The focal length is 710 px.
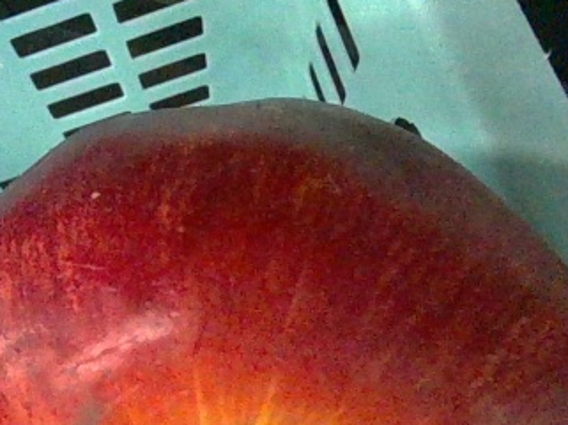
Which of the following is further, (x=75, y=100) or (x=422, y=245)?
(x=75, y=100)

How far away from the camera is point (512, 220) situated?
72 millimetres

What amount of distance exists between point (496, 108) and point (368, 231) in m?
0.073

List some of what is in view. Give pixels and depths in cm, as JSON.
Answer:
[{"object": "apple", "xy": [262, 417], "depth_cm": 6.0}]

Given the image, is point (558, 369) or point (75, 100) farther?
point (75, 100)

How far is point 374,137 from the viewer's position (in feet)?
0.236

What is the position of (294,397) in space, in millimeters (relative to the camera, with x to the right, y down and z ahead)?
(1, 16, 60)

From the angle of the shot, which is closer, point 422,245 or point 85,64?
point 422,245

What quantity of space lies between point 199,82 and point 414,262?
7.55 inches

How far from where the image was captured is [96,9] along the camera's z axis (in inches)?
8.02

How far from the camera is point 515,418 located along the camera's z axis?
6.3 centimetres

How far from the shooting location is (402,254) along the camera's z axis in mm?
63

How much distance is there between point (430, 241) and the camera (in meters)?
0.064

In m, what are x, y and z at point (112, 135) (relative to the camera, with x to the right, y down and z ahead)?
(-0.017, -0.008, 0.069)

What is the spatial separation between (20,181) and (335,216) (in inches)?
1.25

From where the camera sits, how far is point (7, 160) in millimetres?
231

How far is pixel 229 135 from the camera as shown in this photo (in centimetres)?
6.7

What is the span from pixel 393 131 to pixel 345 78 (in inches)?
4.27
